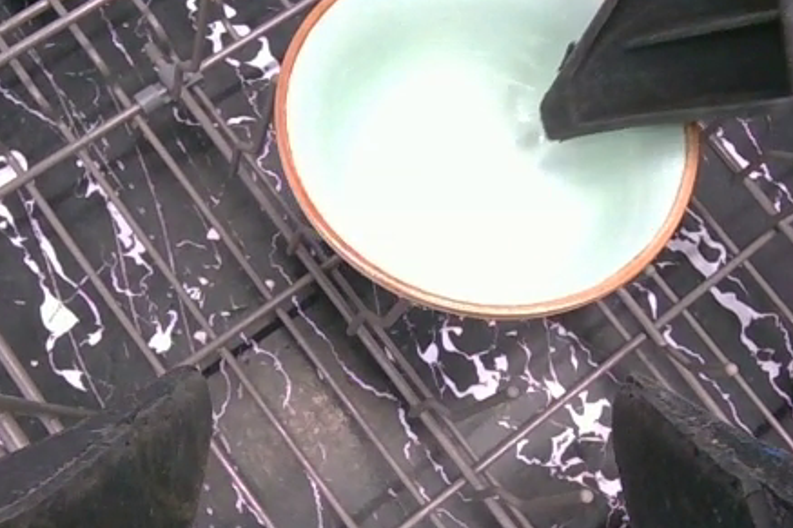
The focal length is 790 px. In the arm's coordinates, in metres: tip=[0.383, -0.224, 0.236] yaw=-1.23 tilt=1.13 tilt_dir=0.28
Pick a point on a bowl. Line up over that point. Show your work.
Bowl: pixel (496, 220)
Where the gripper would land: (356, 450)
Offset right in the picture ≈ 0.034 m
Offset up in the picture ≈ 0.060 m
Picture right, in the arm's axes = (cos(yaw), sin(yaw)) = (cos(-1.23), sin(-1.23)) = (0.334, -0.942)
Picture up, in the arm's axes = (-sin(yaw), cos(yaw)) = (0.942, 0.334)
Move = offset right × picture right + offset up × picture up = 0.034 × (0.334, -0.942) + 0.060 × (0.942, 0.334) = (0.068, -0.012) m
Target = tip + move = (0.383, -0.224) + (0.068, -0.012) = (0.451, -0.236) m
Length of the move = √(0.068² + (-0.012)²) = 0.069 m
Lined up already (within 0.02 m)? 0.069 ≥ 0.02, so no
